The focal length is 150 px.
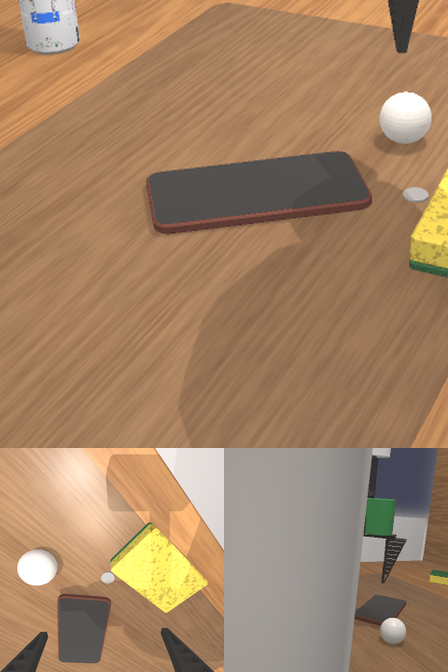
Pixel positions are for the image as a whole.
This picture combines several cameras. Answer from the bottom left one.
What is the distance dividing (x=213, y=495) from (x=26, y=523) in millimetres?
1257

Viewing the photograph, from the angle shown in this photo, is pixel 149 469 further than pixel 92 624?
No

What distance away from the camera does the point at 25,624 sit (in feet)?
0.777

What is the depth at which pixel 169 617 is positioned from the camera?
0.246m

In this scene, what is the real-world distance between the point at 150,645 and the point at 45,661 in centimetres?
20.0

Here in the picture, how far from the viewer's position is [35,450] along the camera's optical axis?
13.6cm

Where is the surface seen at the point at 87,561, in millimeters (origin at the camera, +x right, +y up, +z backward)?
(-31, -2, -191)

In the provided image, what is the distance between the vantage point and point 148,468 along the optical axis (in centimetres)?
14.7

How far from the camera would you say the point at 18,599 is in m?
0.213

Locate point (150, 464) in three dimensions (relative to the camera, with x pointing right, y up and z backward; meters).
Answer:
(0.037, 0.091, -0.146)

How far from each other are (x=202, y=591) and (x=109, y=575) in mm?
141

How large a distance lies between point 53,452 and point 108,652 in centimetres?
30.9

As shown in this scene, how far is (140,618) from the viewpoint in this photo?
0.799 feet

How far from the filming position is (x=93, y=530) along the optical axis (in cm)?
17.2

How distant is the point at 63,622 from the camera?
8.93 inches

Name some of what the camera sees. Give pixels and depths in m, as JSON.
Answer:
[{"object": "phone", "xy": [82, 627], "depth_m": 0.234}, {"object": "sponge", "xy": [157, 569], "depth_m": 0.170}, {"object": "ball", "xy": [37, 567], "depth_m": 0.150}, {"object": "coin", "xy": [108, 577], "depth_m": 0.201}]
